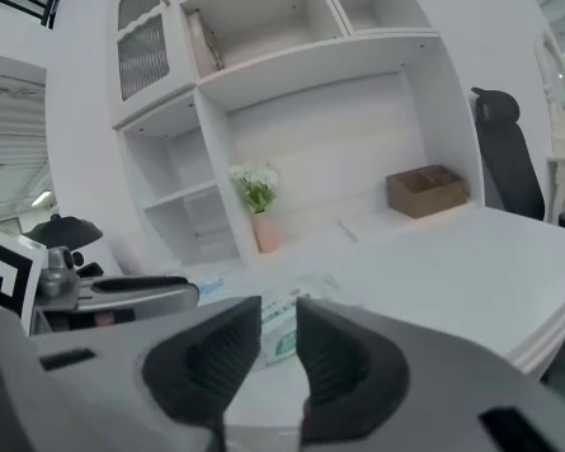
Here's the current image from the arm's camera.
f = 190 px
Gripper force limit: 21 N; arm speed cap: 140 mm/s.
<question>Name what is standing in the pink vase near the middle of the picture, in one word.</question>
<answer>Flowers</answer>
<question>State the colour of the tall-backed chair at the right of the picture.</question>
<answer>The chair is black.</answer>
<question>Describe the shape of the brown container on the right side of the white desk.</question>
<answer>Rectangular, open-topped box</answer>
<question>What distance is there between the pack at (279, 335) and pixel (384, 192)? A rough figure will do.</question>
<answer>~24 inches</answer>
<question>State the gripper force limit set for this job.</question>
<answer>21 N</answer>
